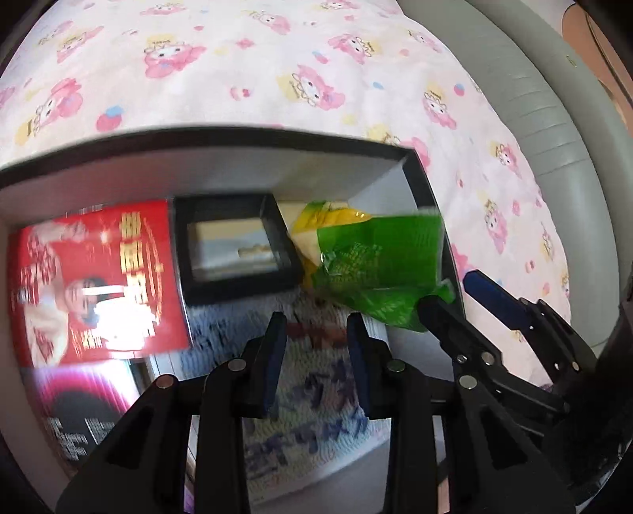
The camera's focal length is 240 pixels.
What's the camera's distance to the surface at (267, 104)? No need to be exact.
approximately 212 mm
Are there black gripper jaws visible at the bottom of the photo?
Yes, black gripper jaws are visible at the bottom.
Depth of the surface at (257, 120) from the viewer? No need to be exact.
approximately 204 mm
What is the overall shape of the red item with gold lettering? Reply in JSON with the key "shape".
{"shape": "rectangular"}
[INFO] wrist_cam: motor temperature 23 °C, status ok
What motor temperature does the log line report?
The log line reports a motor temperature of 23 °C.
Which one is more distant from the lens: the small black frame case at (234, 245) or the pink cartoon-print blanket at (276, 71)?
the pink cartoon-print blanket
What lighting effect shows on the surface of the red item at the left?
Bright glare
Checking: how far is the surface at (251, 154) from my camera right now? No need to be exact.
approximately 113 mm
